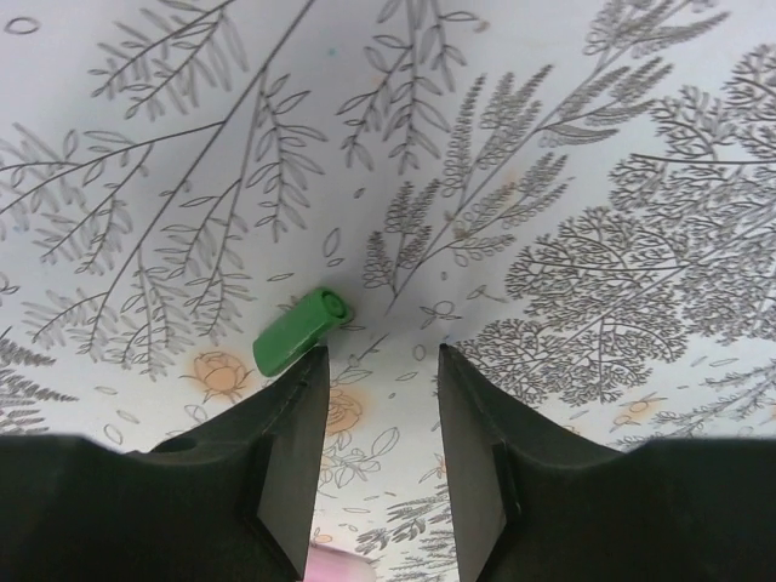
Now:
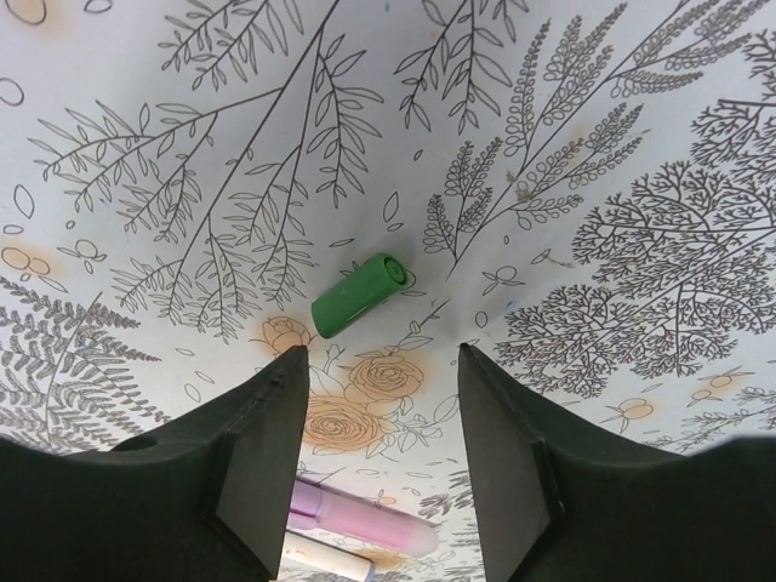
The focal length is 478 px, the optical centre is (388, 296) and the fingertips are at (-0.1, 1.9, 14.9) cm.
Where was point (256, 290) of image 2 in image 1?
[188, 324]
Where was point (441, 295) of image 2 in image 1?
[381, 329]
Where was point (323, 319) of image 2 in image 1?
[261, 353]
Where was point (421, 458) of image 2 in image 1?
[358, 493]
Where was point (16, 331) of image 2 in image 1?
out of view
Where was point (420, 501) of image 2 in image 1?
[357, 537]
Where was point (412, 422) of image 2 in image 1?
[350, 457]
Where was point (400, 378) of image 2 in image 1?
[338, 413]
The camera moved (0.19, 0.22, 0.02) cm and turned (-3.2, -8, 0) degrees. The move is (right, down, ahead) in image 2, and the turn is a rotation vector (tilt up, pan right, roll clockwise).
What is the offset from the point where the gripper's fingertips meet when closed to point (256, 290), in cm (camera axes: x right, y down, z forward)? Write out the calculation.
Match in image 1: (188, 324)
Lens distortion: small
Without the rotation = (188, 324) rotated by (3.2, 8, 0) degrees = (263, 297)
Shift in x = 263 - 256 = 7 px, too small to triangulate
Depth by eye: about 14.6 cm
Right of the camera = (x - centre x) * depth / focal length = (256 - 388) * 14.6 / 478 = -4.0 cm
Down from the camera = (y - centre y) * depth / focal length = (290 - 296) * 14.6 / 478 = -0.2 cm
Offset = (right, down, depth) - fingertips = (-4.0, -0.2, 14.6) - (-0.1, 1.9, 14.9) = (-3.9, -2.1, -0.3) cm
Would the fingertips close on that exact spot? maybe
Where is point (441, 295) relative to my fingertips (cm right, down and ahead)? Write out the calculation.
Match in image 1: (381, 329)
Lens distortion: small
Without the rotation = (381, 329) rotated by (3.2, 8, 0) degrees = (448, 302)
Shift in x = 448 - 441 = 7 px, too small to triangulate
Depth by eye: about 14.5 cm
Right of the camera = (x - centre x) * depth / focal length = (441 - 388) * 14.5 / 478 = 1.6 cm
Down from the camera = (y - centre y) * depth / focal length = (295 - 296) * 14.5 / 478 = 0.0 cm
Offset = (right, down, depth) - fingertips = (1.6, 0.0, 14.5) - (-0.1, 1.9, 14.9) = (1.7, -1.9, -0.4) cm
Would the fingertips close on that exact spot? maybe
